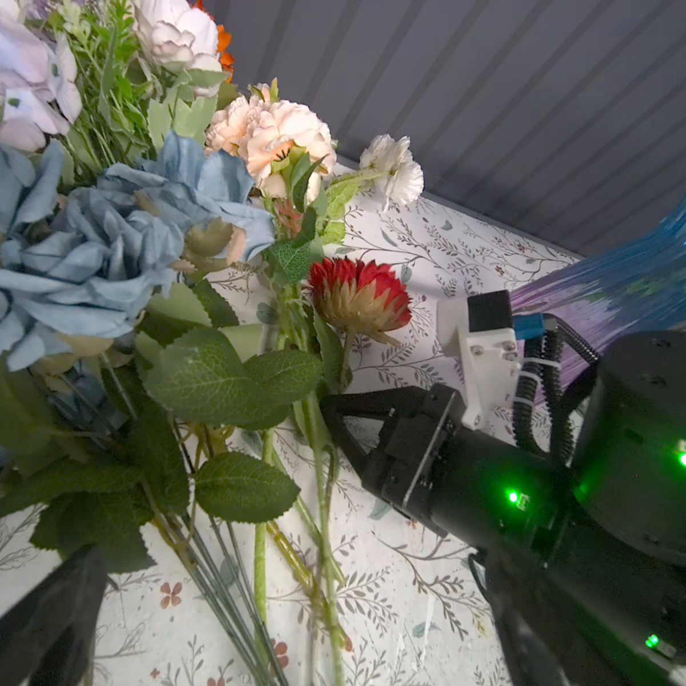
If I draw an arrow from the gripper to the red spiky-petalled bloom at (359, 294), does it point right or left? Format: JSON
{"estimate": "right"}
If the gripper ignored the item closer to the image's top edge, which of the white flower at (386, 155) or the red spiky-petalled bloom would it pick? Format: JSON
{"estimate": "the red spiky-petalled bloom"}
